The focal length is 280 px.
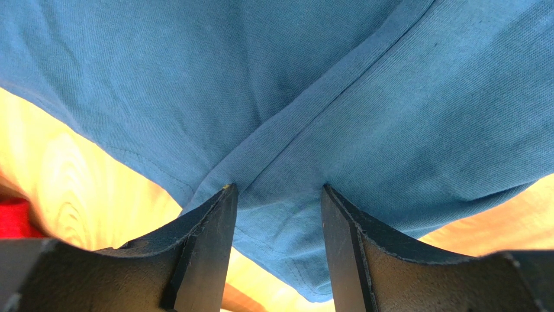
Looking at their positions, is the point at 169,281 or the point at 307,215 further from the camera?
the point at 307,215

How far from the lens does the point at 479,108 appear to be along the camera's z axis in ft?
0.36

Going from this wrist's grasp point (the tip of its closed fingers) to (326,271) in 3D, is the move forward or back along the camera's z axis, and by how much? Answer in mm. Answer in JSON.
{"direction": "forward", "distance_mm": 36}

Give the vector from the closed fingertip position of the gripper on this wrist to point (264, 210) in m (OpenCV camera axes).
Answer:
(-0.009, 0.011, 0.015)

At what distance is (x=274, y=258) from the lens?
18.8 centimetres

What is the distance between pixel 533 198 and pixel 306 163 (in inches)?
4.05

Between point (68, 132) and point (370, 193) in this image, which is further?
point (68, 132)

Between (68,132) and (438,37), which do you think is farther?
(68,132)

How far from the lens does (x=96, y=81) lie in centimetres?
14.8

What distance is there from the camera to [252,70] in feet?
0.41

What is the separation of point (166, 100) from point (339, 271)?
0.374 ft

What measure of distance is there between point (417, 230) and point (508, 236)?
0.04 meters

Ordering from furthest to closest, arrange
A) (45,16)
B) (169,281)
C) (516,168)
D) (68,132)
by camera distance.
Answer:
(68,132), (45,16), (516,168), (169,281)

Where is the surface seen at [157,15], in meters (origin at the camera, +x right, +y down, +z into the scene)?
(-0.053, -0.062, 0.121)

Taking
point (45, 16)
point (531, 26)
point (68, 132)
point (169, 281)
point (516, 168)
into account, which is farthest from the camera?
point (68, 132)

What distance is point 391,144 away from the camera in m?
0.13

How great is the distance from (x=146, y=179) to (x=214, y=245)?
11.2 cm

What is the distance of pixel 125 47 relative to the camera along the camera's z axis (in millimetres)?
133

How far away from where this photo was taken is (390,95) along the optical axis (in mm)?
113

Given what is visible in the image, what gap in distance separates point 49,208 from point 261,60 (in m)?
0.25

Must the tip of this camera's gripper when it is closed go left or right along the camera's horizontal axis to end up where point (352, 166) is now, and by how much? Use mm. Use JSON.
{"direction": "right", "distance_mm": 36}

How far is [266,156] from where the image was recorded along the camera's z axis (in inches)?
5.63

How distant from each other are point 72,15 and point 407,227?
0.19m

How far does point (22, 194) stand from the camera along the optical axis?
0.25 meters

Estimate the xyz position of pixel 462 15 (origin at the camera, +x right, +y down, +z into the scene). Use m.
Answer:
(0.060, -0.047, 0.092)

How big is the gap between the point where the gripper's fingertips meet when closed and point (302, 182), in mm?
14

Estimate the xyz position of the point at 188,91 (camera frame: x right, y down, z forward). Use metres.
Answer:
(-0.045, -0.033, 0.137)
